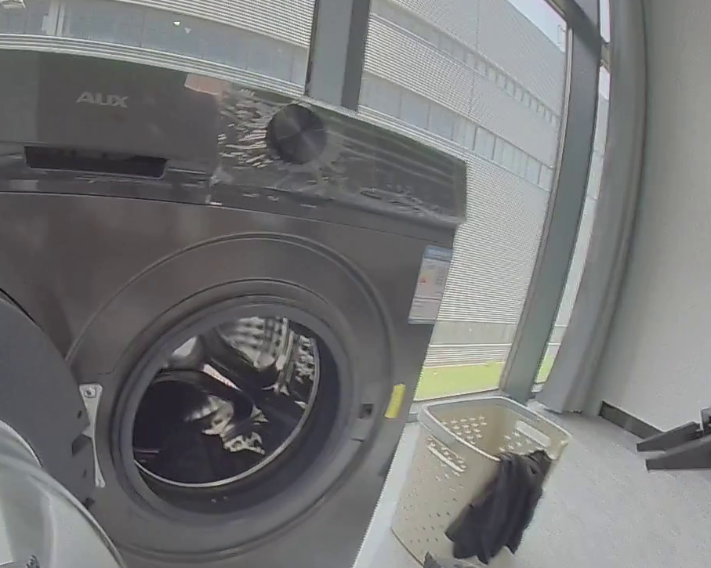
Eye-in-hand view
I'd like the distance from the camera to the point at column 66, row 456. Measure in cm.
25.3 cm
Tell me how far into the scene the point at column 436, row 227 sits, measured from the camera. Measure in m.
0.574 m
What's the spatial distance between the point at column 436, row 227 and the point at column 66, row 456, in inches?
20.1 in
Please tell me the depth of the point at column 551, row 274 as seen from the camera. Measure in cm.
212.7 cm
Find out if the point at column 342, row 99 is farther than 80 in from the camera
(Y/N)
N
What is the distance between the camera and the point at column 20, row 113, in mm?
247 mm
